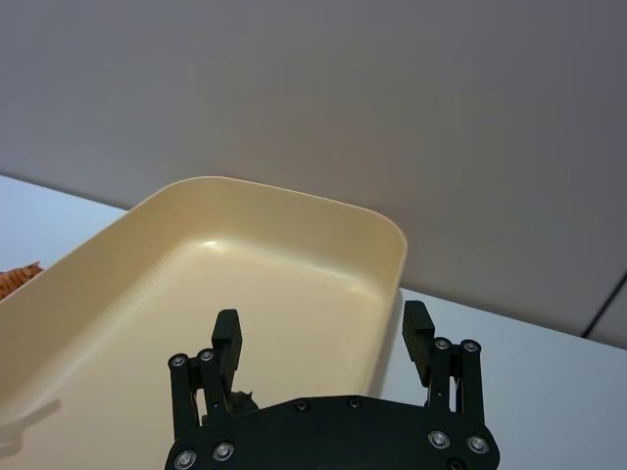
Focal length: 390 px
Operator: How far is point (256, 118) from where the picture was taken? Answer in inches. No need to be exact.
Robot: Estimated at 13 in.
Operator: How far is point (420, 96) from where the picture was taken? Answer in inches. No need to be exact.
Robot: Estimated at 11 in.
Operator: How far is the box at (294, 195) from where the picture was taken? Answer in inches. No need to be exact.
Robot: Estimated at 15 in.
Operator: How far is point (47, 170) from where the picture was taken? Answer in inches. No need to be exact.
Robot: Estimated at 20 in.
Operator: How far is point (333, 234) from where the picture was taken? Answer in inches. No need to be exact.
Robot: Estimated at 15 in.
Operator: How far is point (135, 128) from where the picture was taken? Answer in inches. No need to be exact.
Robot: Estimated at 16 in.
